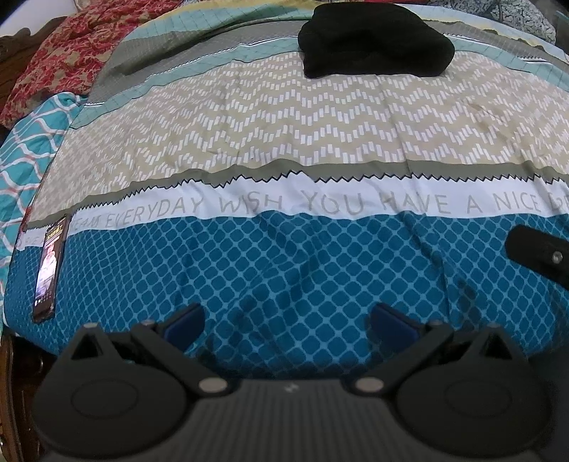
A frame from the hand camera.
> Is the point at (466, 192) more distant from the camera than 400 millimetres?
Nope.
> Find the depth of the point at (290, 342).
Roughly 162 millimetres.
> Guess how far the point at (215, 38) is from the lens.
Roughly 455 millimetres.
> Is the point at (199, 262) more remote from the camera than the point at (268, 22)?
Nope.
